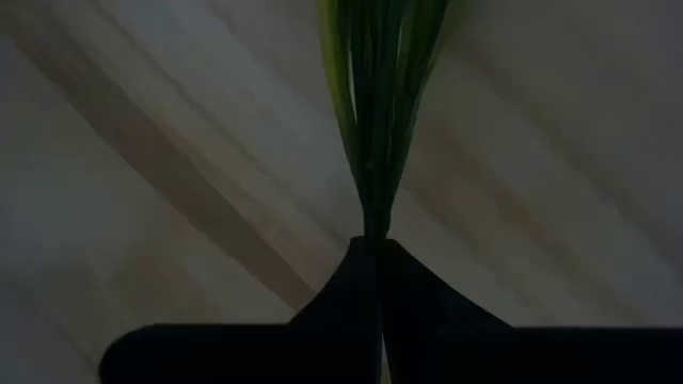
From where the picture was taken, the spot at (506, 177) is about 5 inches away.
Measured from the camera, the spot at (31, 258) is 8 inches away.
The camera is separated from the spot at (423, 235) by 6 inches.
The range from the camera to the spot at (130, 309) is 8 inches.
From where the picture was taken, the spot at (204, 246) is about 7 inches away.
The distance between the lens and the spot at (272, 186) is 6 inches.
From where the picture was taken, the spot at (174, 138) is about 7 inches away.
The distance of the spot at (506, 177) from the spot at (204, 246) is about 6 inches.
